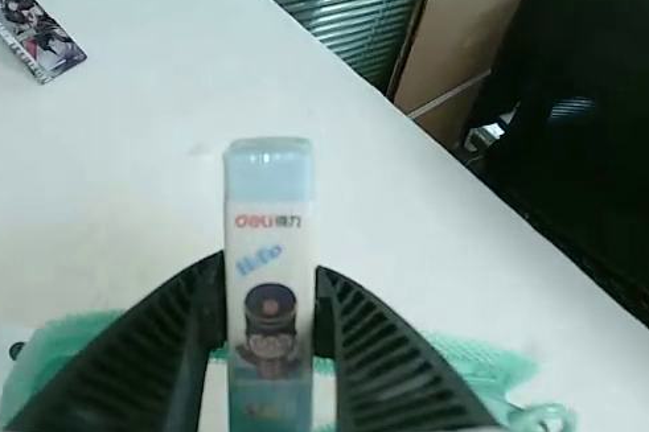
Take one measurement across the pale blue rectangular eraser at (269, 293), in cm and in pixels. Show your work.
True size ≈ 1.7 cm
Edge pixels: (225, 293), (312, 293)
Apparent size = 312 - 225 = 87 px
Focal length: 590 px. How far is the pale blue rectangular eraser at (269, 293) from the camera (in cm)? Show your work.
Depth = focal length * true size / apparent size = 590 * 1.7 / 87 = 11.5 cm
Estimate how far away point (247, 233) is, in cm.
11.2
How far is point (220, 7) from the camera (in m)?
0.585
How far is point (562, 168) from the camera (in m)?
0.640
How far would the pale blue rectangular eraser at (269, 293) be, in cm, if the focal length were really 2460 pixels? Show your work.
Depth = focal length * true size / apparent size = 2460 * 1.7 / 87 = 48.1 cm
